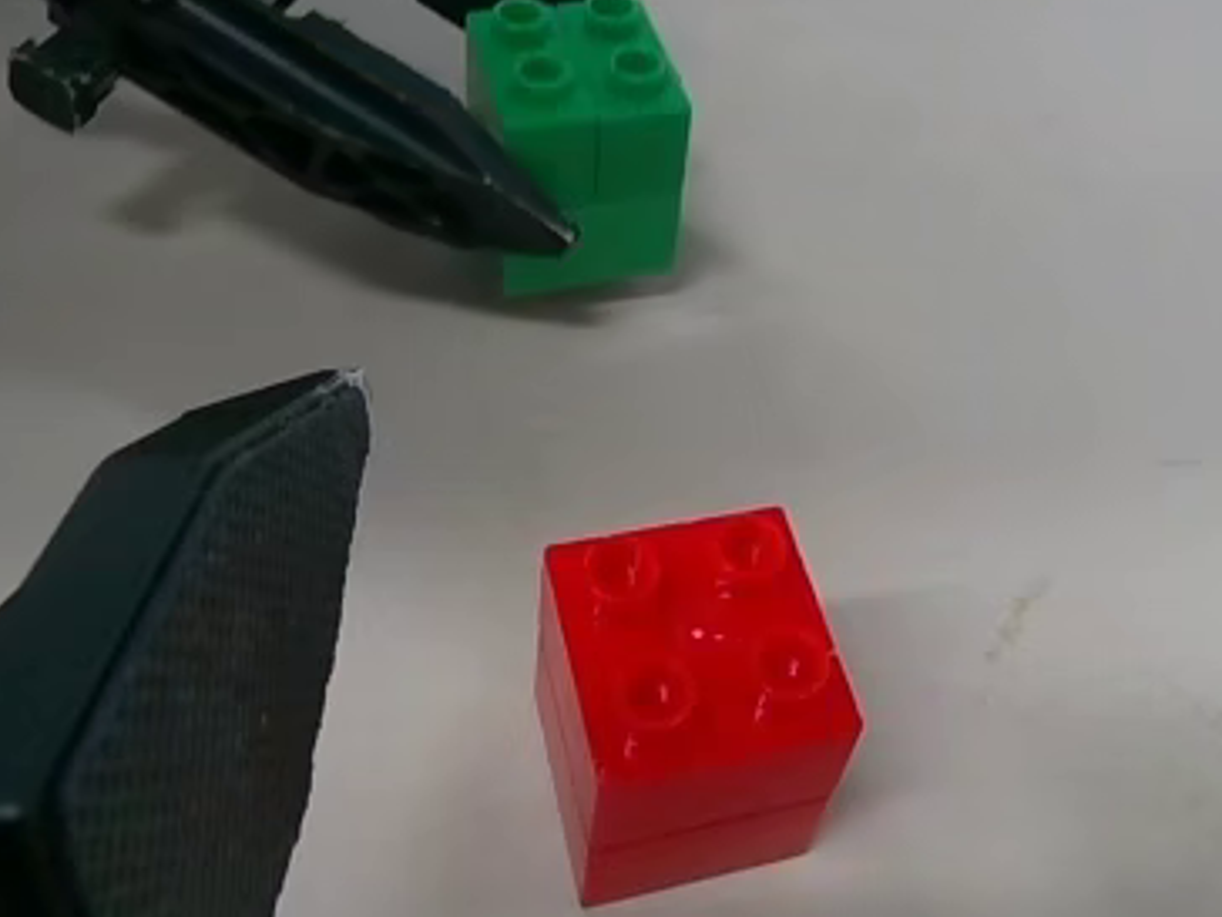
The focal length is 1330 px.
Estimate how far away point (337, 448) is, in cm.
9.5
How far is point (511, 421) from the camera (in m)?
0.207
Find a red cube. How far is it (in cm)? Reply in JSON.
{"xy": [699, 713], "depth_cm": 14.3}
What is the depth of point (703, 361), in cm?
22.1
